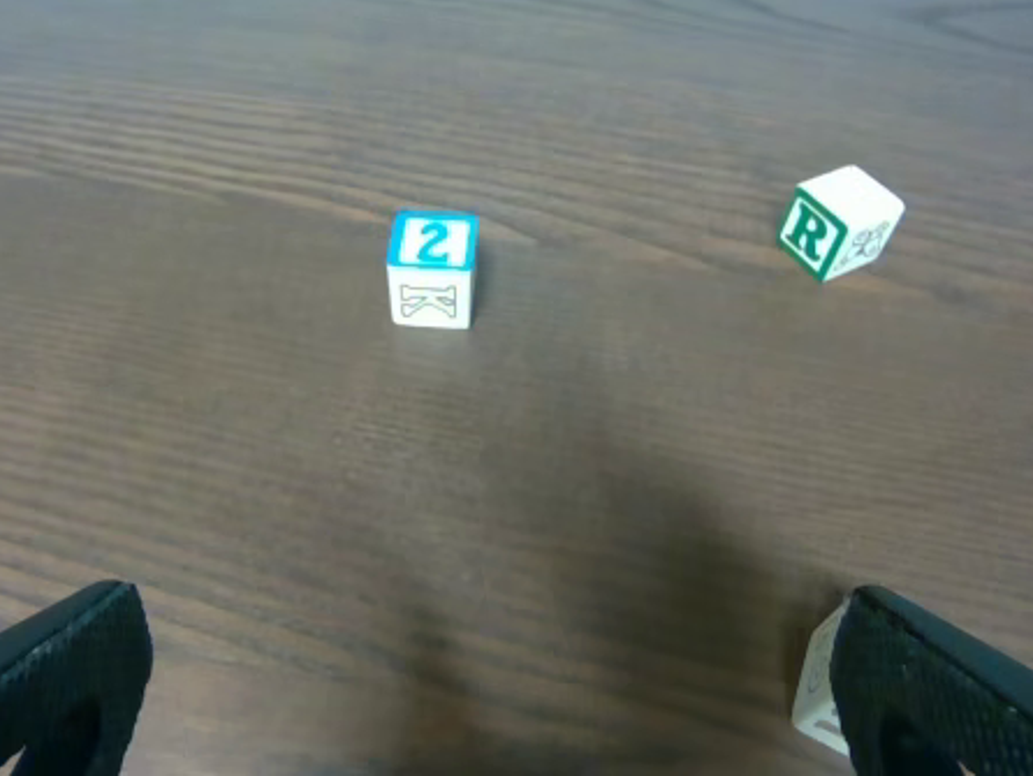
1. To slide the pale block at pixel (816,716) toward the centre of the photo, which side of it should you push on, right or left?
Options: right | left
right
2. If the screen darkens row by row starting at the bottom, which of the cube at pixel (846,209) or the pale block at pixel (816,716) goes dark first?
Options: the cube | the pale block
the pale block
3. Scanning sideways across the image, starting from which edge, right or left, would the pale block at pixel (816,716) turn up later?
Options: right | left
left
